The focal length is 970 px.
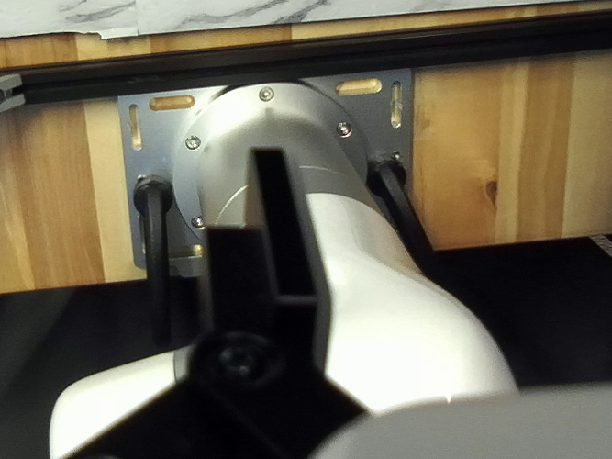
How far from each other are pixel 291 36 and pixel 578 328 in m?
0.545

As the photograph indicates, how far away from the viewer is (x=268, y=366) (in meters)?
0.106

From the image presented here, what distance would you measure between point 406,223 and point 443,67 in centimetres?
11.6

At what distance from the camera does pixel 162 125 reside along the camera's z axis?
1.984 feet

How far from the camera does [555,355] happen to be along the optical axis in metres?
0.991

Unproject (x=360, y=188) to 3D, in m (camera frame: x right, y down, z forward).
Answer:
(0.025, -0.020, 0.476)

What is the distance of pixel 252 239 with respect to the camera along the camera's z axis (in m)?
0.134

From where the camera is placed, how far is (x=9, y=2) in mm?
553

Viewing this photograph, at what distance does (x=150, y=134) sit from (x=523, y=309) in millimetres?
553

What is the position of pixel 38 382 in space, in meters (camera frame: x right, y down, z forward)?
(-0.302, 0.173, 1.070)

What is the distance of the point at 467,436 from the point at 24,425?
1.009 metres

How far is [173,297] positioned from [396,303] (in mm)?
317

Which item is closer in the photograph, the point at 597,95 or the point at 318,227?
the point at 318,227

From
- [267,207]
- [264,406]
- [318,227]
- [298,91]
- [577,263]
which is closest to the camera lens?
[264,406]

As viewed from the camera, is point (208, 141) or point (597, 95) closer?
point (208, 141)

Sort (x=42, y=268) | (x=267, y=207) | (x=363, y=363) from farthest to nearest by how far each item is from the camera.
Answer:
(x=42, y=268) > (x=363, y=363) > (x=267, y=207)

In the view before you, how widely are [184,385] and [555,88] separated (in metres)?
0.579

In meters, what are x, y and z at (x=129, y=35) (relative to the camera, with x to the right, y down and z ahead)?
(-0.107, -0.119, 0.577)

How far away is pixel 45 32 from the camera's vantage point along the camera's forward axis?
0.566 m

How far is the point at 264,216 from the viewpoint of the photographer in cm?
12.7

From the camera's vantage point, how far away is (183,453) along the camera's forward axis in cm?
10.1

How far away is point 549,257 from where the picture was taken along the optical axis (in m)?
1.098
